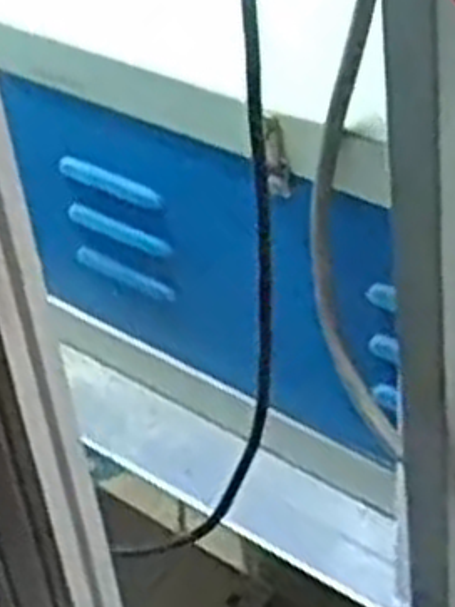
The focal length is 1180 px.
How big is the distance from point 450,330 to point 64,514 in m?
0.214

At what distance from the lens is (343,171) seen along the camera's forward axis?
0.779 metres

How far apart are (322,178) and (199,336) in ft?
0.893

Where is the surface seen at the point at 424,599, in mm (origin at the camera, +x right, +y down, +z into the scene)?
(120, 178, 739)

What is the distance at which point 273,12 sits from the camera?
74.1 centimetres

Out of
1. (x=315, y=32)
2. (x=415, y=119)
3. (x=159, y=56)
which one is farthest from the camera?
(x=159, y=56)

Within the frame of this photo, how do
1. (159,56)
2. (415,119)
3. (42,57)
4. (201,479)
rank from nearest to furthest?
(415,119) → (159,56) → (42,57) → (201,479)

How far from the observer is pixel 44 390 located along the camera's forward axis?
0.547m

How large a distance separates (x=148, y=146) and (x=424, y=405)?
36.0cm

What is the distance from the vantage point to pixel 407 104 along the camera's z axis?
0.541 meters

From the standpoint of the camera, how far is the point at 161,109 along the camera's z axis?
2.865 feet

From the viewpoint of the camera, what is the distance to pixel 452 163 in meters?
0.574

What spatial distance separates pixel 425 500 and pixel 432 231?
0.600 feet

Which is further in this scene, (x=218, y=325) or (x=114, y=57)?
(x=218, y=325)

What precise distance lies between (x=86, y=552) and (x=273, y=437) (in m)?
0.408

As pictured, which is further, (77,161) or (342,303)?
(77,161)

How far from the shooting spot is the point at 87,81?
90.5cm

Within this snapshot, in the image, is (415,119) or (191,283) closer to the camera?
(415,119)

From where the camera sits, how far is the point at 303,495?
1.021 m

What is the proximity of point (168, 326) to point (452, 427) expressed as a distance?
42.2 centimetres

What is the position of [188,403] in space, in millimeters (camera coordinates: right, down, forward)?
(-35, 89, 1094)

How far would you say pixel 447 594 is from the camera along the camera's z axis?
2.410 ft

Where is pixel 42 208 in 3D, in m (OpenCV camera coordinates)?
(-0.162, -0.084, 1.046)
